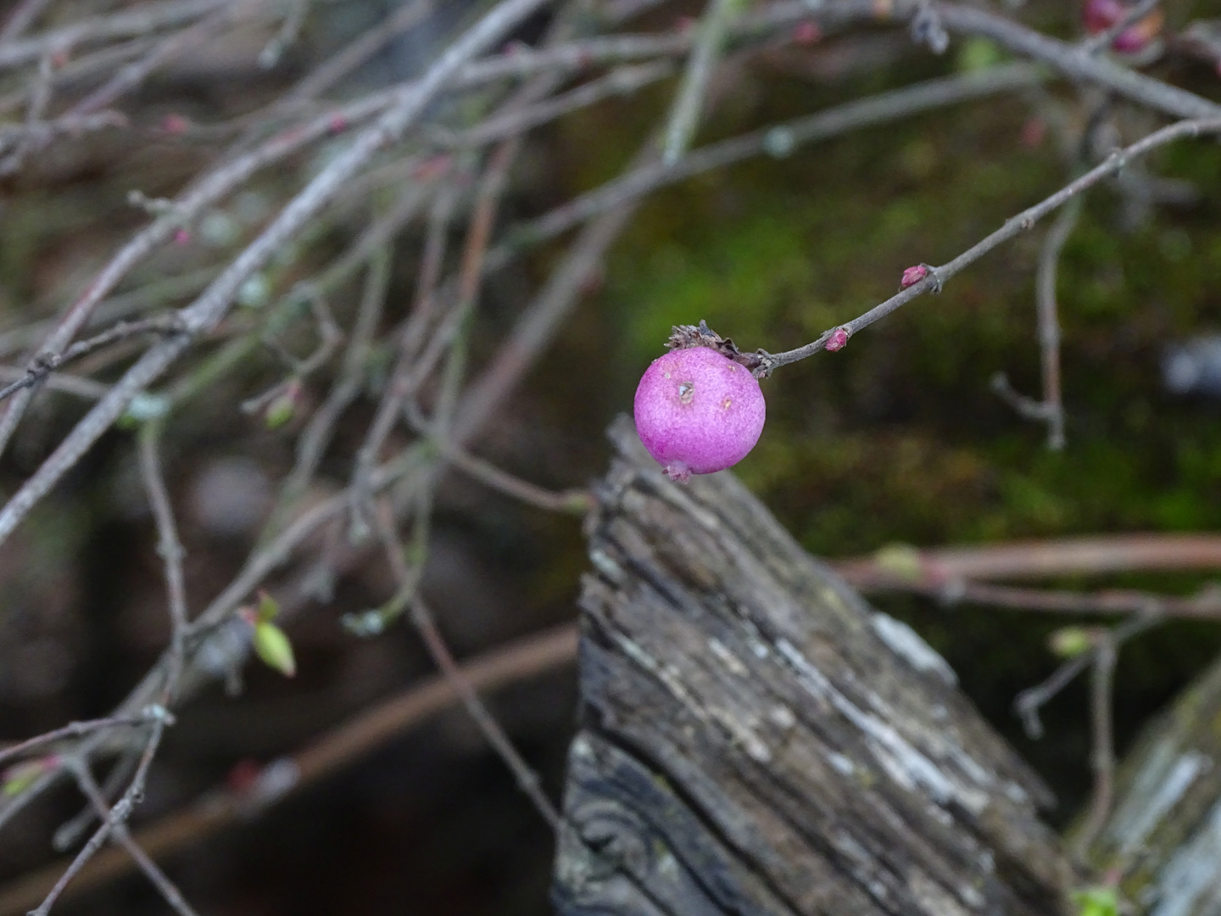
Say how far the round pink fruit at (x=699, y=412) is from the dry brown stick at (x=482, y=713). Answer in cm. Round it. Leave out the unit. -> 6
Is the round pink fruit or is the dry brown stick at (x=482, y=713) the farther one from the camera? -> dry brown stick
